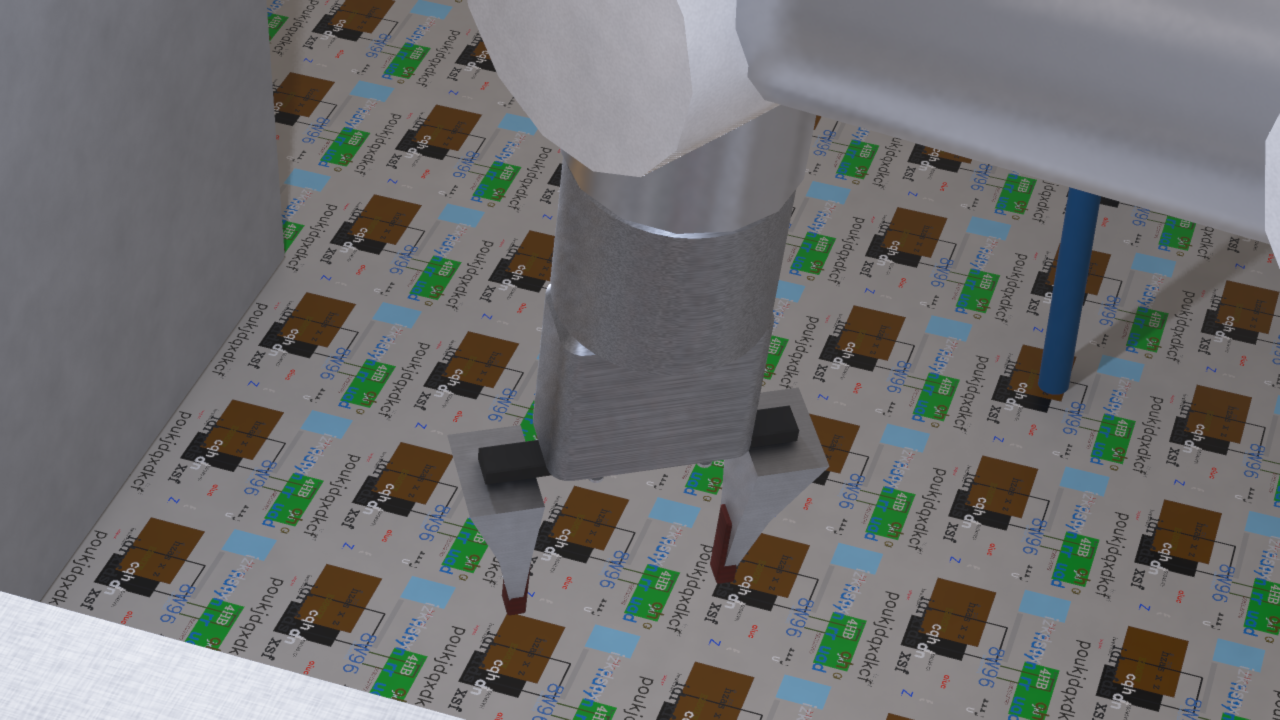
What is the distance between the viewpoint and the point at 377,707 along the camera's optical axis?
133.6cm

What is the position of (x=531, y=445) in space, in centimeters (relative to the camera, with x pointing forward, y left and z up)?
(83.8, 3.3, -2.6)

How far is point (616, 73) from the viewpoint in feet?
2.209

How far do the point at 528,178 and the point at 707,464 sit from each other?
1.915 metres

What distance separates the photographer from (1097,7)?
578mm

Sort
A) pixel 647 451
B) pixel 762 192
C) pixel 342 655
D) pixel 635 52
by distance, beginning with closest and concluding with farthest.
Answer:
pixel 635 52 → pixel 762 192 → pixel 647 451 → pixel 342 655

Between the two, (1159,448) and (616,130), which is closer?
(616,130)

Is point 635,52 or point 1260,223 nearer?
point 1260,223

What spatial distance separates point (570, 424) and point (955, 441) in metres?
1.681

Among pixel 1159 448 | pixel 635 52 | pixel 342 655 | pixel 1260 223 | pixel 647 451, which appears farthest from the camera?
pixel 1159 448

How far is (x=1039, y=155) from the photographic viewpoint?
1.978 feet

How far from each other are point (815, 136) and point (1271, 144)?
2282 mm

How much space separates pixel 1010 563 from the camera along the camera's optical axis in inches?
92.30

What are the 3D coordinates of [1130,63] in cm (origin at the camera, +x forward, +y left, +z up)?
(57.0, -10.1, 6.1)

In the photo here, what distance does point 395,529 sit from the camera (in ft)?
7.728

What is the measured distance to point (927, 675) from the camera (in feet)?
7.361

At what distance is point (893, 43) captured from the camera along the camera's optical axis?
618 millimetres

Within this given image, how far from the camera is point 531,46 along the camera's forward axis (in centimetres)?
69.7

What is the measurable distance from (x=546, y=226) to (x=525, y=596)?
1811 mm

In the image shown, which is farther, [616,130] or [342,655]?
[342,655]

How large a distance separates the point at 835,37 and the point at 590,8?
0.069 m

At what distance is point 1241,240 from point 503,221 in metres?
0.716

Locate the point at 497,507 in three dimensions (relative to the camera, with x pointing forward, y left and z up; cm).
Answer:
(82.8, 4.3, -4.4)
